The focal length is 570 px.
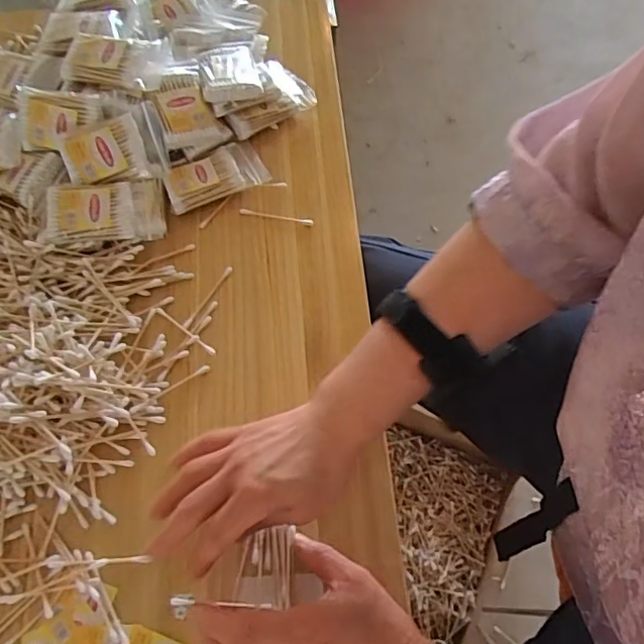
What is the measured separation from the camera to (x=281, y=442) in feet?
1.254

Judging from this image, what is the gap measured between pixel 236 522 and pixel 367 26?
123.5cm

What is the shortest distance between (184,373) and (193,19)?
387mm

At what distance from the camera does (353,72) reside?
125.9 centimetres

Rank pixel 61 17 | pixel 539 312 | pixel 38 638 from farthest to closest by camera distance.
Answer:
pixel 61 17 → pixel 38 638 → pixel 539 312

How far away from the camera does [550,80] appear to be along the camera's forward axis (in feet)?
4.229

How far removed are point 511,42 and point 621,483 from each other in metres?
1.297

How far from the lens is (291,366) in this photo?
489 millimetres

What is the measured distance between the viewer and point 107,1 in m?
0.586

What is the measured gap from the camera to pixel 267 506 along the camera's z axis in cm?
36.6

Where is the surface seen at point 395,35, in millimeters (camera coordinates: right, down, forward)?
(167, -651, 1298)

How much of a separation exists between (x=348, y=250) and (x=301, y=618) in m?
0.317

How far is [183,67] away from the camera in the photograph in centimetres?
56.6

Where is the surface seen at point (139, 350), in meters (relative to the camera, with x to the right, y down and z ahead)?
(-0.154, 0.024, 0.483)

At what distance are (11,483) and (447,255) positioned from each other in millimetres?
352

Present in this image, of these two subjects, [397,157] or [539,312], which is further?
[397,157]

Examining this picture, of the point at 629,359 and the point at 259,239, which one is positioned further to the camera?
the point at 259,239

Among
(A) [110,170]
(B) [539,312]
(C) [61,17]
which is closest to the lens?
(B) [539,312]

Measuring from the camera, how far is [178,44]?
0.597 metres

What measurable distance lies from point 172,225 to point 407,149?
2.596 ft

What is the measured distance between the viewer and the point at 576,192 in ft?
0.994

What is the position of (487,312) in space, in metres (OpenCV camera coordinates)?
(0.100, -0.006, 0.346)
